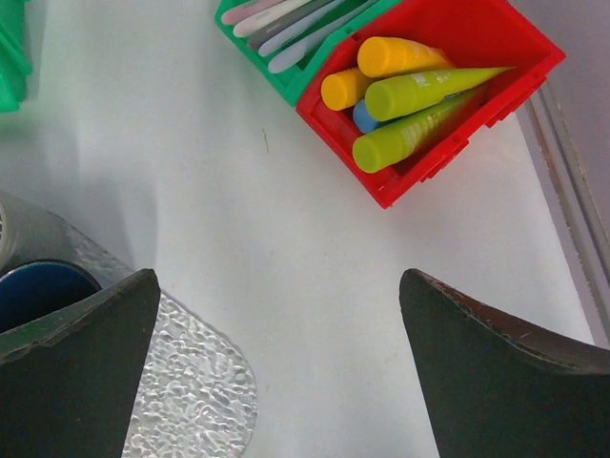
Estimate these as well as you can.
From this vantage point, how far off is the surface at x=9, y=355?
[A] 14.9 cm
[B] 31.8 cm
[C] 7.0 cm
[C] 7.0 cm
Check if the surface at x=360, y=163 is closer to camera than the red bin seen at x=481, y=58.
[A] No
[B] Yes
[B] Yes
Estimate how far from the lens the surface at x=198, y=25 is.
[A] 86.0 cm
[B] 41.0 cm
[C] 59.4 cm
[B] 41.0 cm
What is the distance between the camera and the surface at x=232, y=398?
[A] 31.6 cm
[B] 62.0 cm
[A] 31.6 cm
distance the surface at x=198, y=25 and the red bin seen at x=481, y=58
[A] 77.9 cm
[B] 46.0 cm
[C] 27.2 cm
[C] 27.2 cm
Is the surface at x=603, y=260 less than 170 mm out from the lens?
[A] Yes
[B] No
[B] No
